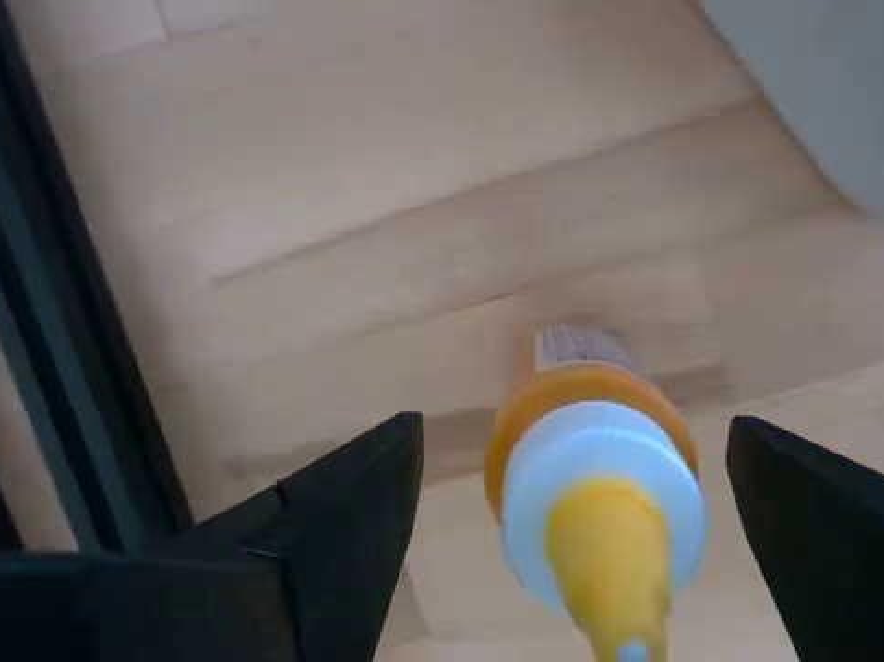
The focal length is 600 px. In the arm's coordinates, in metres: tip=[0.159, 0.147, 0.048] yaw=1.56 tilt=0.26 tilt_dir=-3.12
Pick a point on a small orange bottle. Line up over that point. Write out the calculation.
Small orange bottle: at (593, 493)
Where the gripper would land: (573, 440)
Error right in the picture ≈ 0.000 m
Error up in the picture ≈ 0.004 m
Picture right, in the arm's axes = (cos(yaw), sin(yaw)) = (cos(1.56), sin(1.56)) = (0.011, 1.000)
Picture up, in the arm's axes = (-sin(yaw), cos(yaw)) = (-1.000, 0.011)
Move = error right × picture right + error up × picture up = 0.000 × (0.011, 1.000) + 0.004 × (-1.000, 0.011) = (-0.004, 0.000) m
Target = tip + move = (0.159, 0.147) + (-0.004, 0.000) = (0.155, 0.147) m
Distance to move = √((-0.004)² + 0.000²) = 0.004 m
Lined up before the move (within 0.02 m)? 0.004 < 0.02, so yes
